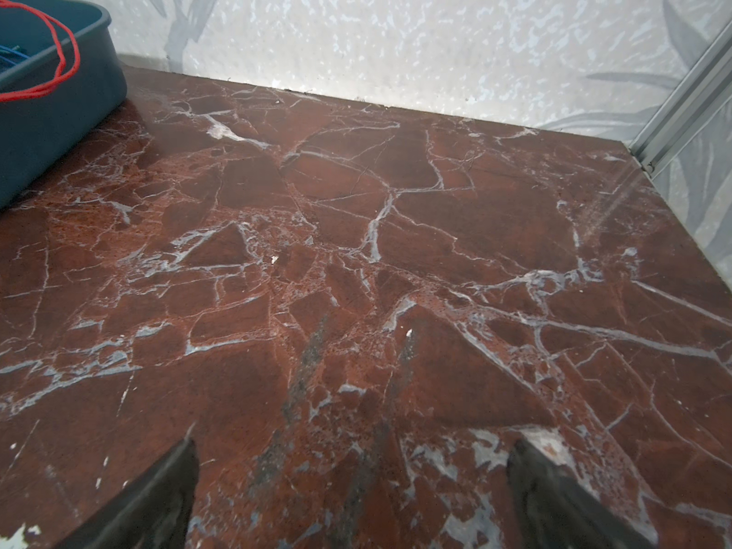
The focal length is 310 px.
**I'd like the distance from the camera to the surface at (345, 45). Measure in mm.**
363 millimeters

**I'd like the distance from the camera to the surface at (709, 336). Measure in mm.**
223 millimeters

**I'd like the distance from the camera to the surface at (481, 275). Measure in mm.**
228 millimeters

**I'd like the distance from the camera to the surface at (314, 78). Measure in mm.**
389 millimeters

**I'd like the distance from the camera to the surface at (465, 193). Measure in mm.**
284 millimeters

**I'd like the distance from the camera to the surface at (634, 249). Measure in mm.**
267 millimeters

